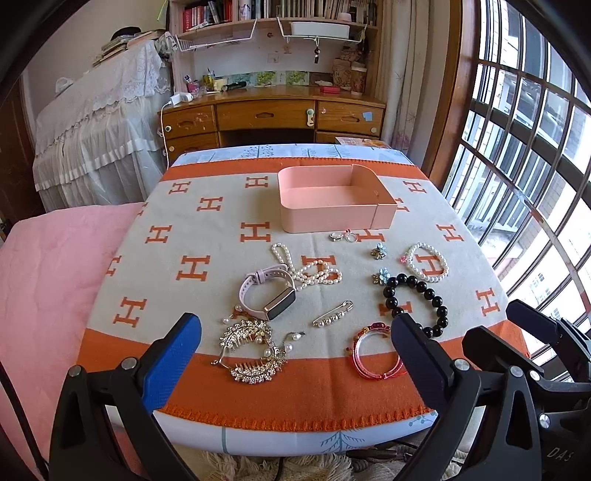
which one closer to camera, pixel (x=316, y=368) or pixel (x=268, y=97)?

That's pixel (x=316, y=368).

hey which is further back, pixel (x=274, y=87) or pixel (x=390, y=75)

My answer is pixel (x=274, y=87).

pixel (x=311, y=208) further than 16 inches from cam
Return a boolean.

False

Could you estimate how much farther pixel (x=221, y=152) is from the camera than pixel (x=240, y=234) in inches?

8.6 inches.

